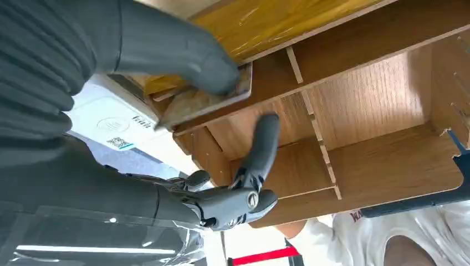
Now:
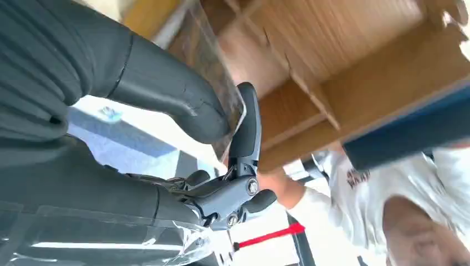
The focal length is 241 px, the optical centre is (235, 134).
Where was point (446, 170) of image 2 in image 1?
[455, 217]
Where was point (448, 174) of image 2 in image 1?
[458, 222]
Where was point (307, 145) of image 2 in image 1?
[317, 202]
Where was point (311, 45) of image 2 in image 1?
[331, 104]
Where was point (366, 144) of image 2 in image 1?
hidden
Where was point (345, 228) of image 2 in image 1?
[345, 263]
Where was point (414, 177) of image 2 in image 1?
[421, 219]
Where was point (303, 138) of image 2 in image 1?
[314, 193]
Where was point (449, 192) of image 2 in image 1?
[458, 240]
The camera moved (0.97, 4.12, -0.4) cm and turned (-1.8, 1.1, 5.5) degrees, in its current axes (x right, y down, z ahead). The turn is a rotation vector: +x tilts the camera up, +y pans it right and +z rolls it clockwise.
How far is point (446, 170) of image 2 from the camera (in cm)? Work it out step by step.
In image 1: (455, 217)
Lens distortion: small
Corrected for the turn = (455, 217) rotated by (1.8, -1.1, -5.5) degrees = (451, 187)
Shift in y = 187 - 170 = 17 px
Pixels from centre = 187 - 134 = 53 px
Depth = (focal length × move down - pixels from centre × move ahead) / shift = (241 × 4.12 - 53 × (-0.4)) / 17 = (992.92 - (-21.2)) / 17 = 1014.12 / 17 = 59.7 cm
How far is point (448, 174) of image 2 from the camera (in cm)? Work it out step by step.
In image 1: (458, 222)
Lens distortion: small
Corrected for the turn = (458, 222) rotated by (1.8, -1.1, -5.5) degrees = (454, 191)
Shift in y = 191 - 174 = 17 px
Pixels from centre = 191 - 134 = 57 px
Depth = (focal length × move down - pixels from centre × move ahead) / shift = (241 × 4.12 - 57 × (-0.4)) / 17 = (992.92 - (-22.8)) / 17 = 1015.72 / 17 = 59.7 cm
